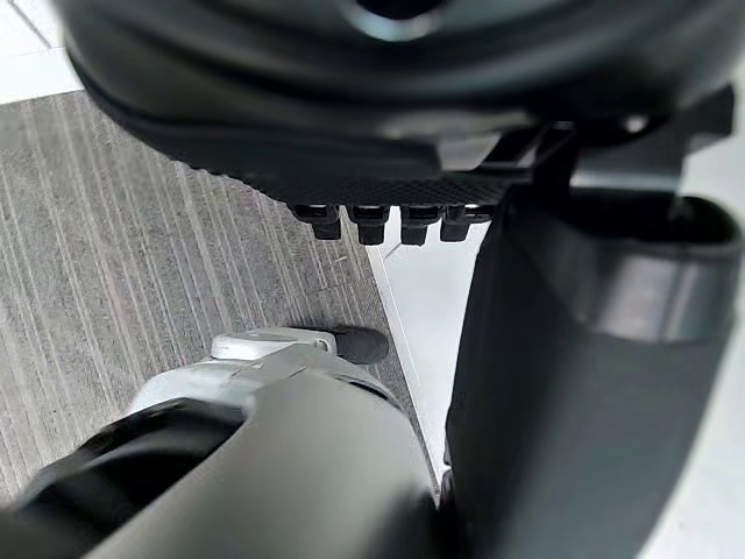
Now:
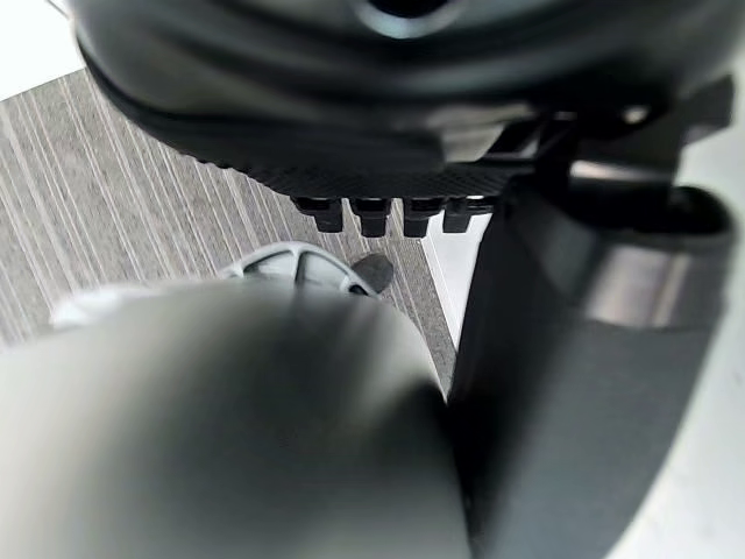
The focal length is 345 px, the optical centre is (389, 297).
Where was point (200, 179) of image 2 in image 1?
[161, 210]
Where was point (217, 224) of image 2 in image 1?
[172, 254]
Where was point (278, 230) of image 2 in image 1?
[238, 263]
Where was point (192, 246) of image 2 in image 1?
[143, 274]
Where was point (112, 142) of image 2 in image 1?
[70, 168]
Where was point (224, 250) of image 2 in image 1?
[177, 281]
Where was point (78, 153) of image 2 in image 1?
[30, 174]
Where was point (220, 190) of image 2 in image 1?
[180, 222]
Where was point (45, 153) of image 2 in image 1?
out of view
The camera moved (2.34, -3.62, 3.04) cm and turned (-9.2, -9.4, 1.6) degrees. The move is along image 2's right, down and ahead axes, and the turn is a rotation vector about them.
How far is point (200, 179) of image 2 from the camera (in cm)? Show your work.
Match in image 1: (161, 210)
Lens distortion: small
With the camera's turn undone = (161, 210) rotated by (9.2, 9.4, -1.6) degrees = (223, 164)
Parallax in x = 223 − 200 = 23 px
Pixels from centre = 223 − 389 = -166 px
Depth = (focal length × move right − pixels from centre × move ahead) ÷ parallax = (345 × 2.34 − (-166) × 3.04) ÷ 23 = (807.3 − (-504.64)) ÷ 23 = 1311.94 ÷ 23 = 57.0 cm
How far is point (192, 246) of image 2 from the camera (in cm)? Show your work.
Match in image 1: (143, 274)
Lens distortion: small
With the camera's turn undone = (143, 274) rotated by (9.2, 9.4, -1.6) degrees = (215, 228)
Parallax in x = 215 − 192 = 23 px
Pixels from centre = 215 − 389 = -174 px
Depth = (focal length × move right − pixels from centre × move ahead) ÷ parallax = (345 × 2.34 − (-174) × 3.04) ÷ 23 = (807.3 − (-528.96)) ÷ 23 = 1336.26 ÷ 23 = 58.1 cm
